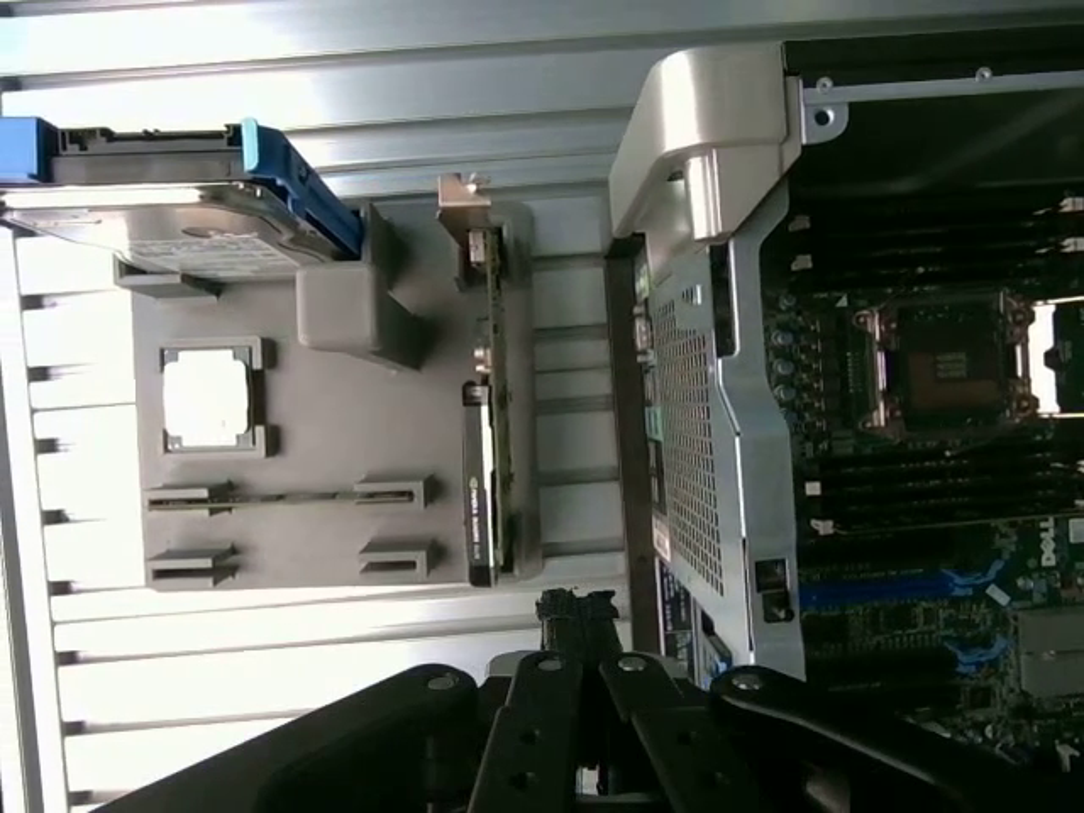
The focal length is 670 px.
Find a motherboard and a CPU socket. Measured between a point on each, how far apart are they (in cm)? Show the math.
Motherboard: pixel (923, 317), depth ~ 35.2 cm
CPU socket: pixel (945, 356), depth ~ 35.3 cm
Difference in the image plane ~ 2.4 cm
Depth difference = 35.3 - 35.2 = 0.1 cm
Total distance = sqrt(difference in the image plane**2 + depth difference**2) = sqrt(2.4**2 + 0.1**2) = 2.4 cm
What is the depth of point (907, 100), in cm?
20.8
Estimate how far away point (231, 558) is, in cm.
36.3
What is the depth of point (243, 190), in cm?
21.8
